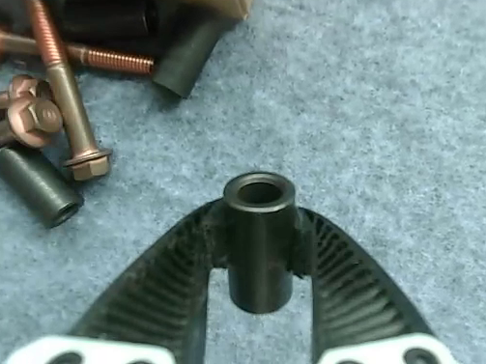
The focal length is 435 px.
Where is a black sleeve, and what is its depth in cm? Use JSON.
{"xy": [259, 233], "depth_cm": 11.1}
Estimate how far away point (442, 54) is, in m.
0.187
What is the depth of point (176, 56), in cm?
17.5
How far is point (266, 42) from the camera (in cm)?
18.9
